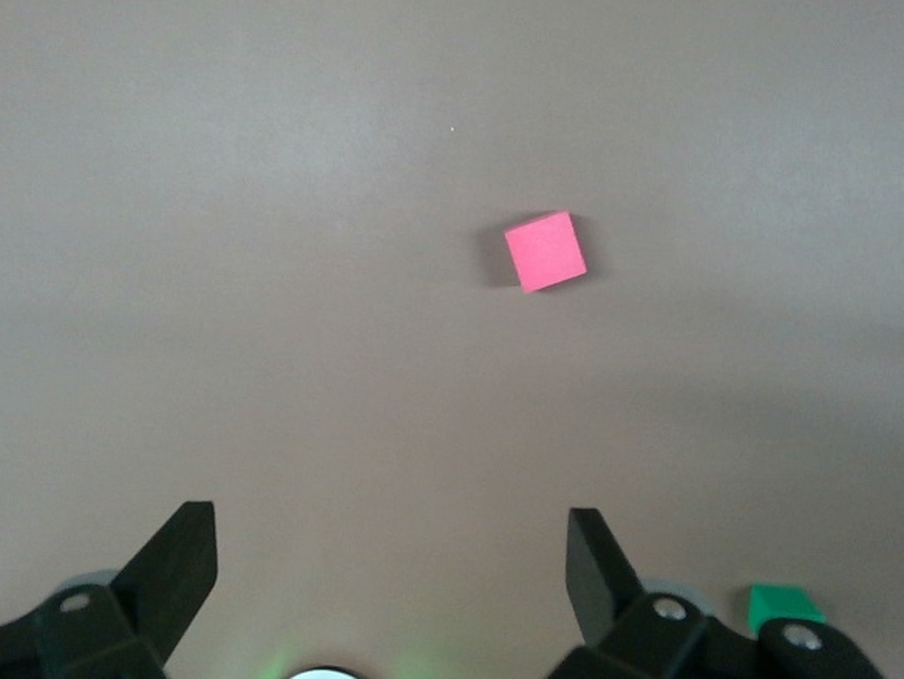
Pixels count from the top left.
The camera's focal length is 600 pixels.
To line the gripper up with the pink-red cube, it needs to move 113 millimeters to the right.
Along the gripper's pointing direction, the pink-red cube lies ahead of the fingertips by 390 millimeters.
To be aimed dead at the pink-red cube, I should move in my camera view up.
